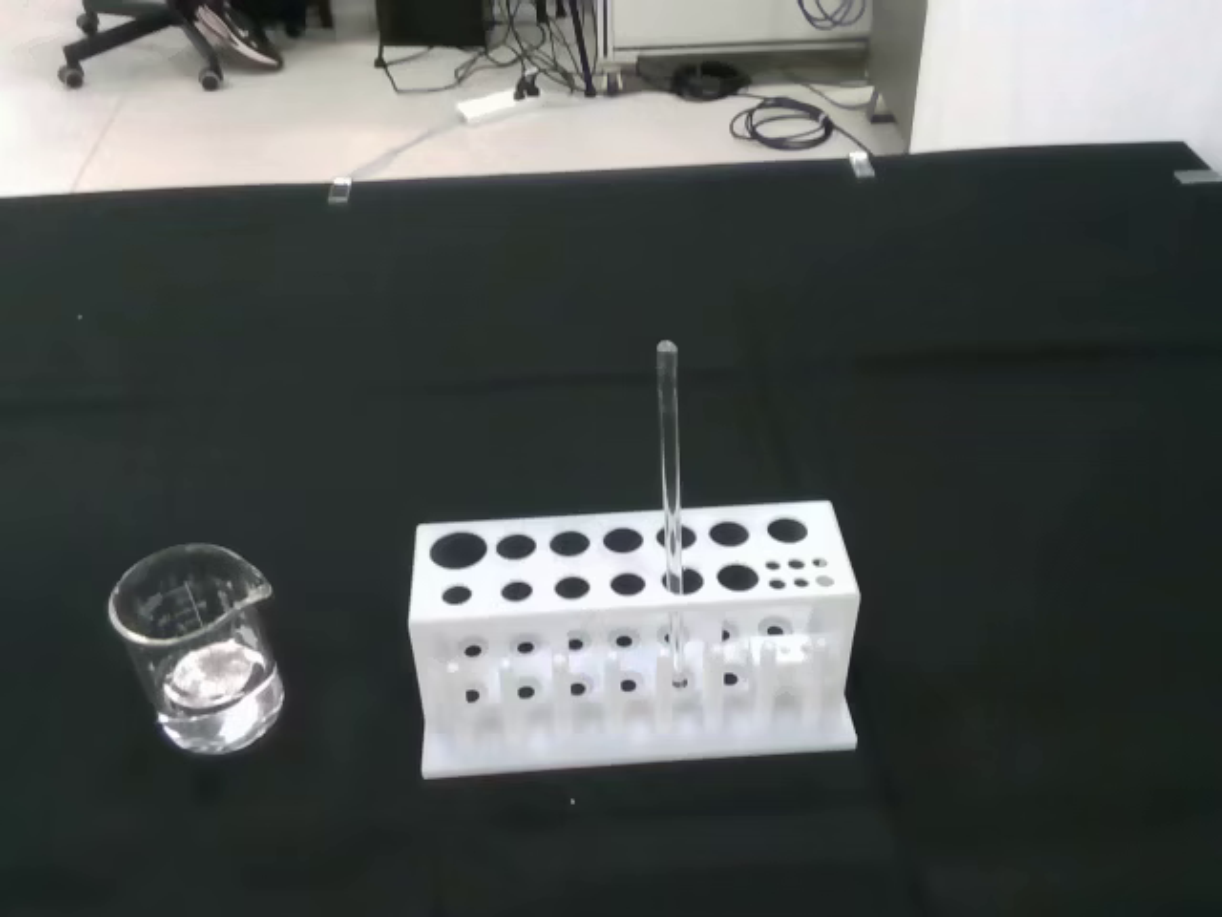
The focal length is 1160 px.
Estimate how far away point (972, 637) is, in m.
0.679
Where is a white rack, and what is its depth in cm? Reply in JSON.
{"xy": [537, 619], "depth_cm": 58.4}
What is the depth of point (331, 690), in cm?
65.6
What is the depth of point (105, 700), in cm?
65.5
